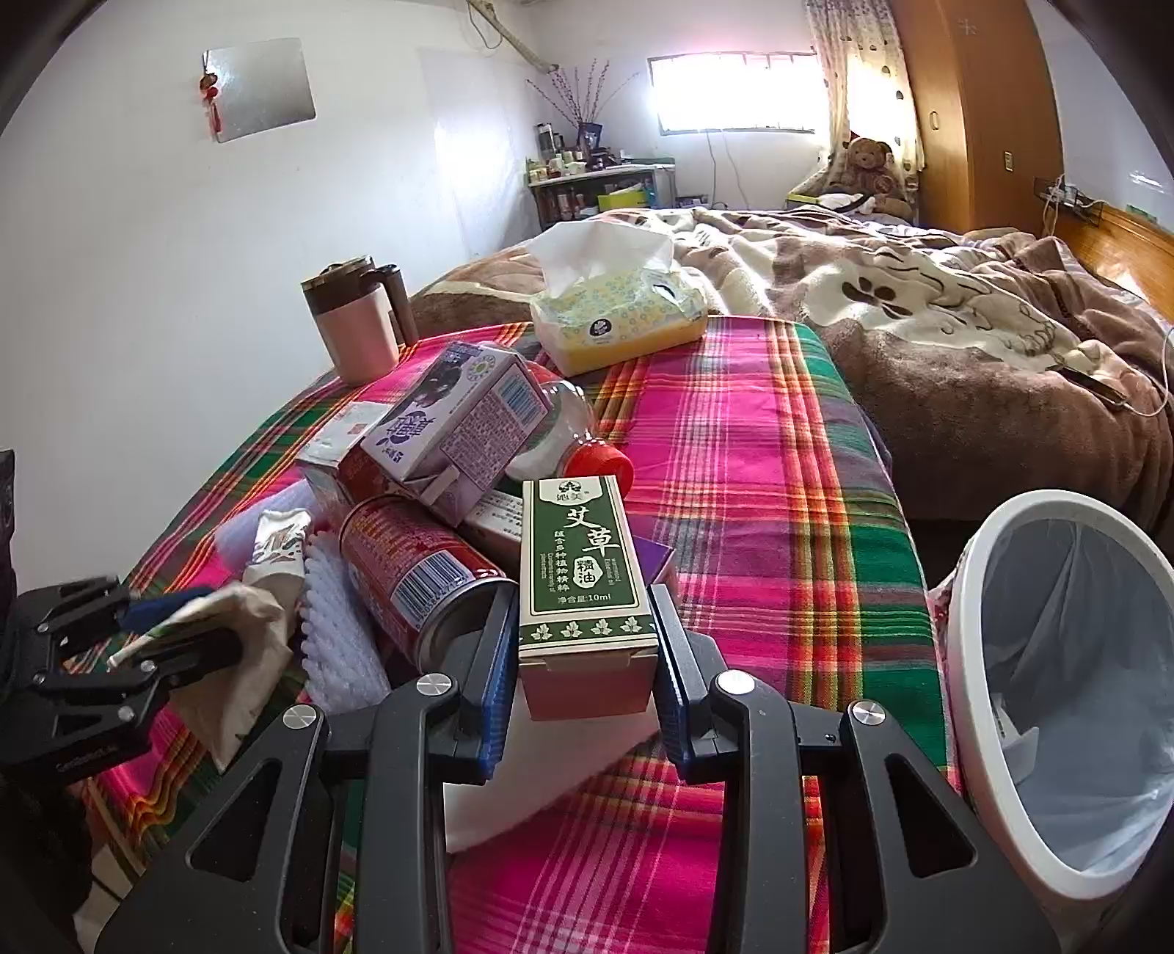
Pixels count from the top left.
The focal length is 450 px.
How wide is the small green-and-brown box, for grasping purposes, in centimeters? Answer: 2.9 cm.
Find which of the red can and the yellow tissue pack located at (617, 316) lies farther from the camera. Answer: The yellow tissue pack.
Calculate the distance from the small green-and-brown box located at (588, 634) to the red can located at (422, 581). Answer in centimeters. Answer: 7.2 cm.
